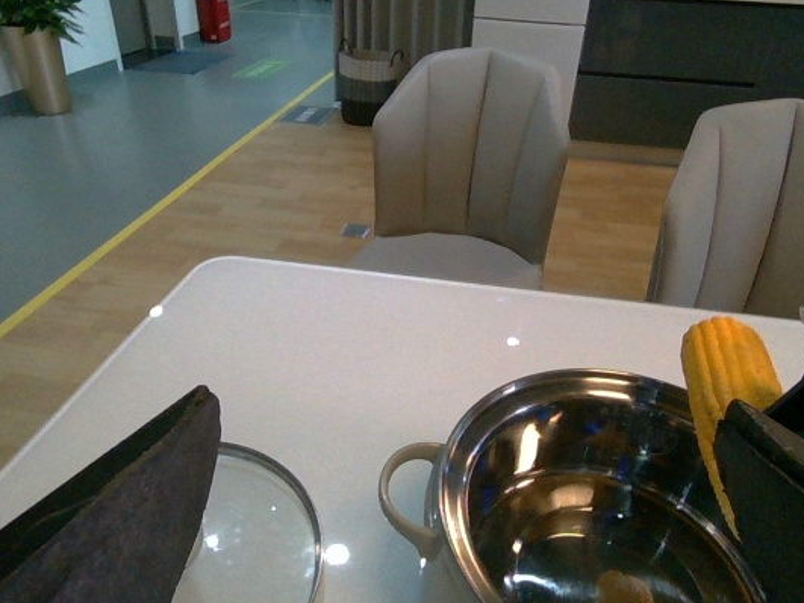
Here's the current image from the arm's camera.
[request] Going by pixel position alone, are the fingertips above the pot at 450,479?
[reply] Yes.
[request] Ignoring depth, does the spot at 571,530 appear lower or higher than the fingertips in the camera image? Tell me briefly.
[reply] In the camera image, the spot at 571,530 appears lower than the fingertips.
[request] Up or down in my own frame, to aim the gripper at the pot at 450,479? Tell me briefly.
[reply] Move the gripper down.
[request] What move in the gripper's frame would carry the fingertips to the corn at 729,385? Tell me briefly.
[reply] Go 14.1 cm right, 11.2 cm down and 14.3 cm forward.
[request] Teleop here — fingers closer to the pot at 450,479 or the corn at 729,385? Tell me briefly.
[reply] The corn.
